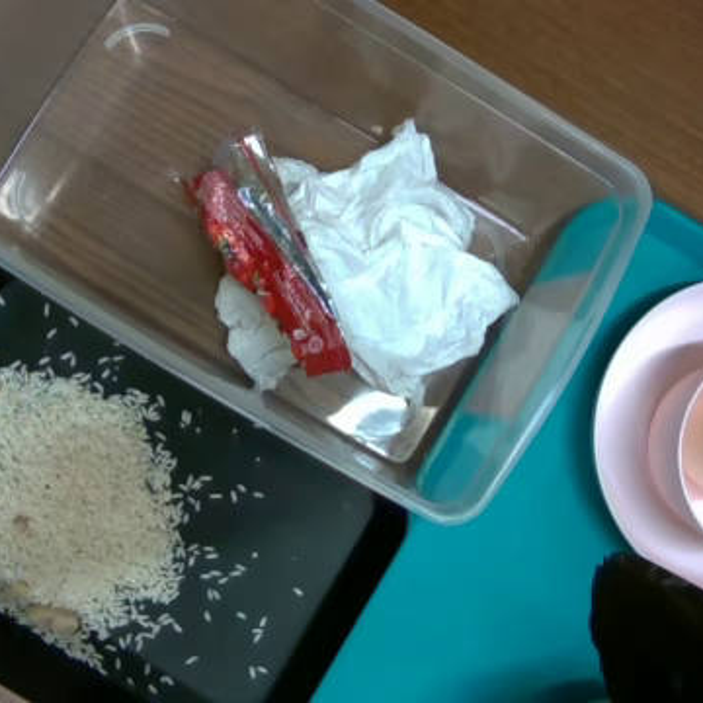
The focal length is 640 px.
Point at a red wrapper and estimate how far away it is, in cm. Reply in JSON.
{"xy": [237, 188], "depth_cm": 32.2}
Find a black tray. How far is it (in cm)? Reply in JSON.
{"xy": [323, 534], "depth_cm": 36.4}
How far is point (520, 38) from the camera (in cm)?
39.4
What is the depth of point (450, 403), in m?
0.365
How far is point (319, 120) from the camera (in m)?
0.380
